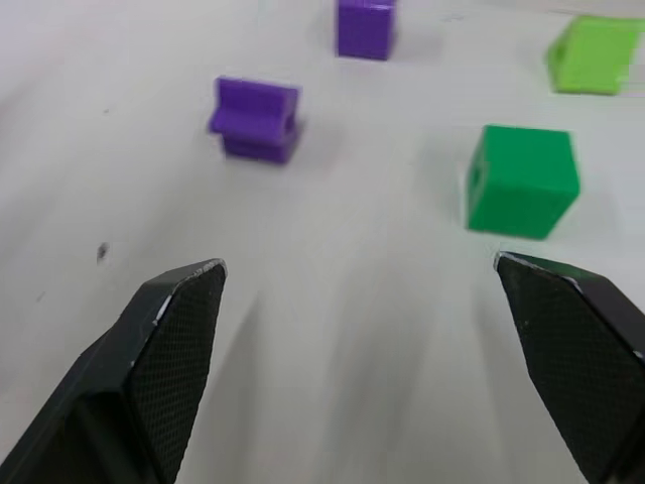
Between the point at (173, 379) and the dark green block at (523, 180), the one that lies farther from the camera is the dark green block at (523, 180).
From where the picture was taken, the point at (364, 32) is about 20 centimeters away.
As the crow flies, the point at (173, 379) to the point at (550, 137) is 14 centimeters.
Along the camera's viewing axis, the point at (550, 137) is 13 centimeters out.
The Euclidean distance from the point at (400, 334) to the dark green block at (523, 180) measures 6 centimeters.
